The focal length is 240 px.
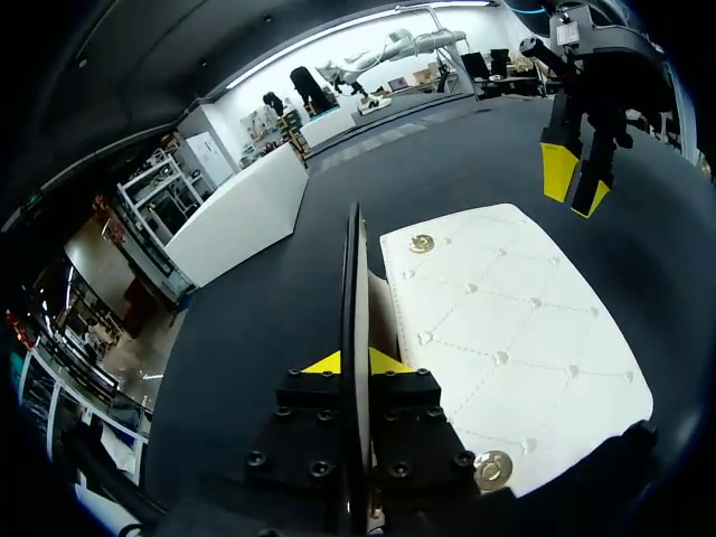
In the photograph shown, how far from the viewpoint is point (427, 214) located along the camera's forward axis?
0.316 meters

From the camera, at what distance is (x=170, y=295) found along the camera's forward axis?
2.726 m

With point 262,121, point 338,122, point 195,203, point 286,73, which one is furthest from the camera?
point 262,121

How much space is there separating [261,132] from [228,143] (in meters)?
0.846

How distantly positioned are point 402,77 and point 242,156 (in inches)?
161.68

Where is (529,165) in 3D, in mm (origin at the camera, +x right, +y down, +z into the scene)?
(289, -171, 293)

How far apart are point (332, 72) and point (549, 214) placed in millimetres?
1550

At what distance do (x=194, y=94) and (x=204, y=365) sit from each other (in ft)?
20.393

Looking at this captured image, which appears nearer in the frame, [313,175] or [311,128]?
[313,175]

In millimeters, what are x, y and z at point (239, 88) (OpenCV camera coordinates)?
(-2827, -4284, 3964)

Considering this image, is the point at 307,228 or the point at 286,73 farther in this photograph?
the point at 286,73

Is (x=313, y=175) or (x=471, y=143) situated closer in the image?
(x=471, y=143)

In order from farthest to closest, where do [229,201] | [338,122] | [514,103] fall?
[338,122], [514,103], [229,201]

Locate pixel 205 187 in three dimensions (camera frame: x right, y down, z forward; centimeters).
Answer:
(-305.9, -159.9, 385.8)

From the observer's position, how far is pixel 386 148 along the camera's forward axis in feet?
2.115

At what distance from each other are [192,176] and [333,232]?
4.966 meters

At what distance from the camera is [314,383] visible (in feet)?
0.269

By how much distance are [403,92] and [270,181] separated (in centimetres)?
467.1

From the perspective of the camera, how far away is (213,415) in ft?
0.707

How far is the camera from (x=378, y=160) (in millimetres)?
582

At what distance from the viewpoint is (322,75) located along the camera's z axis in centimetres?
118.3

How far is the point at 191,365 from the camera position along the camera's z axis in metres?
0.310

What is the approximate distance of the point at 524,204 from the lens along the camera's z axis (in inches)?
9.59
